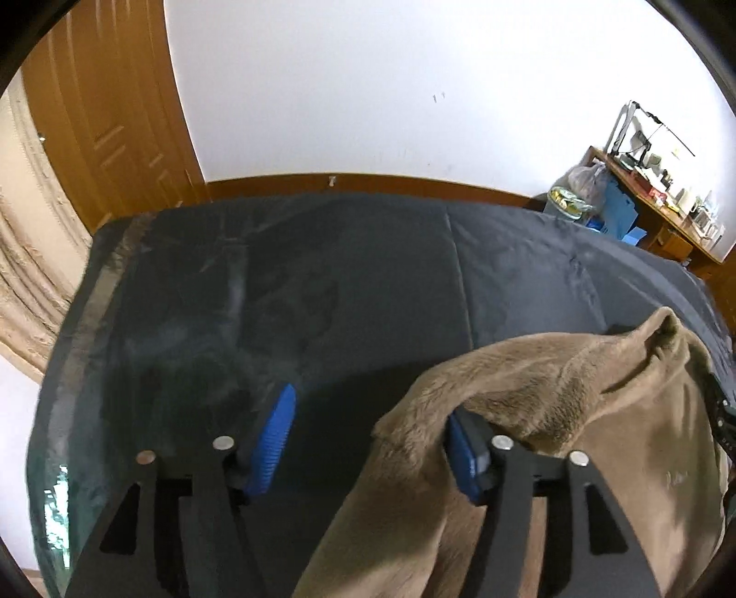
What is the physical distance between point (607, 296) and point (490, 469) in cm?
30.2

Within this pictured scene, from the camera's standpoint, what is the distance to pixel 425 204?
289mm

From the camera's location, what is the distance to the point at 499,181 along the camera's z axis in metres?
1.263

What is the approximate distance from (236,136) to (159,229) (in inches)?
47.88

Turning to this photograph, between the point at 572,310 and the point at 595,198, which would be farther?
the point at 595,198

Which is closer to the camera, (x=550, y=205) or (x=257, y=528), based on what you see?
(x=257, y=528)

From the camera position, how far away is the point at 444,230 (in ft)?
0.868

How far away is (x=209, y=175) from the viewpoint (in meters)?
1.289

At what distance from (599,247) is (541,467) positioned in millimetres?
361

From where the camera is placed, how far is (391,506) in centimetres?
8.0

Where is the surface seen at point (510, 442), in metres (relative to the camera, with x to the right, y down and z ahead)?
(0.045, 0.041, 0.073)

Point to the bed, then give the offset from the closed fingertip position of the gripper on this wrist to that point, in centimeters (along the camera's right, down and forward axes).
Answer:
[368, 276], offset (0.1, -6.2, 9.5)

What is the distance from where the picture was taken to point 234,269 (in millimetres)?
223

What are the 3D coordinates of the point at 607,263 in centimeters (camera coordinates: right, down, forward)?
(30.9, -6.0, 26.2)

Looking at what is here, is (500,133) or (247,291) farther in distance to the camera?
(500,133)

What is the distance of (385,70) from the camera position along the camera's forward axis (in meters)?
0.845

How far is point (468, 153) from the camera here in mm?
1153

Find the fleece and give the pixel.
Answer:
[575,414]

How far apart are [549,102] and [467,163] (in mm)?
558
